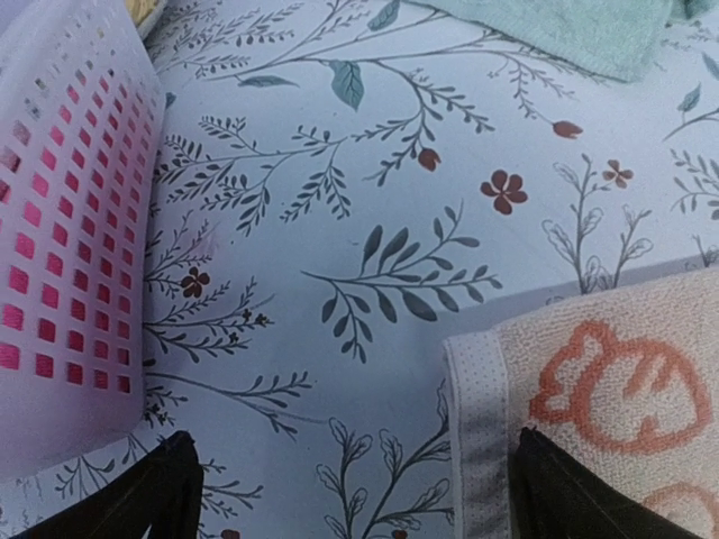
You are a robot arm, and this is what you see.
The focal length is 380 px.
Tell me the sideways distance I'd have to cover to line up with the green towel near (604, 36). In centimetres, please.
11.2 cm right
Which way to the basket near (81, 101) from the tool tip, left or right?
Left
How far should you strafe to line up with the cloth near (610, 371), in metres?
0.072 m right
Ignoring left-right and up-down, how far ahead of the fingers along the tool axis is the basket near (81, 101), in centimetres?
6.2 cm
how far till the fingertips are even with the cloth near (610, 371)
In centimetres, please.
0.6 cm
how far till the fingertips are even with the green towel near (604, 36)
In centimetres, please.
9.7 cm
